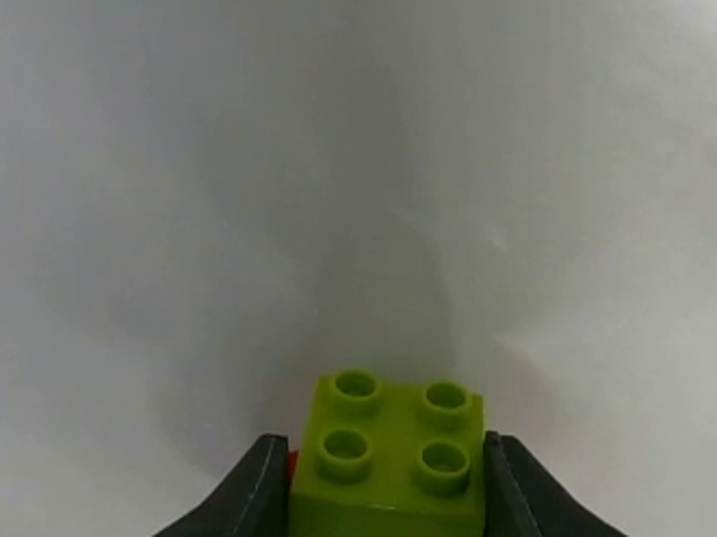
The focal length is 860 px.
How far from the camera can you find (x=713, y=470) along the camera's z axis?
169mm

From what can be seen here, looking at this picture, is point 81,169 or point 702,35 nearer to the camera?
point 702,35

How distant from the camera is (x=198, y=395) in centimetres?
18.5

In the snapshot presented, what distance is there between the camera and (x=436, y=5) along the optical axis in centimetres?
13.4

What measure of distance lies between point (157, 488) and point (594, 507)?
10.1 centimetres

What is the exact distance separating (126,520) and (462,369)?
98mm

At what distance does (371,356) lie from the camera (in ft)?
0.559

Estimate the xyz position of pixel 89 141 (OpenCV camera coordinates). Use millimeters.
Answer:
(-48, -23, 158)

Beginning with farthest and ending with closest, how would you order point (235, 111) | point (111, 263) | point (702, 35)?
point (111, 263) → point (235, 111) → point (702, 35)

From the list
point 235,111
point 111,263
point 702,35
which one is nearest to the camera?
point 702,35

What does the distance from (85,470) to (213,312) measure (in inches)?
2.43

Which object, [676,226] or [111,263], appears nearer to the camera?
[676,226]

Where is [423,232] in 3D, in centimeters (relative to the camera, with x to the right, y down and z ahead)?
(1.2, -0.6, 15.4)

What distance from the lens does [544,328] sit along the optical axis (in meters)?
0.159

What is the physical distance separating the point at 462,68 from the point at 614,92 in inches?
0.96

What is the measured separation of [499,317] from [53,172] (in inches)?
3.46

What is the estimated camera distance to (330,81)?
0.471 ft

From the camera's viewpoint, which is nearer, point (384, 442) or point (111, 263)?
point (384, 442)

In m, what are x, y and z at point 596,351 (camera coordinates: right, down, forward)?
(0.045, 0.016, 0.160)

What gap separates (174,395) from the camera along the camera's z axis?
186 millimetres

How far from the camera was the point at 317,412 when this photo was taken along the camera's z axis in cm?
15.3

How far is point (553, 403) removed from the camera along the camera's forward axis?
168 millimetres

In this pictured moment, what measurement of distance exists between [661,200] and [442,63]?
0.043 metres
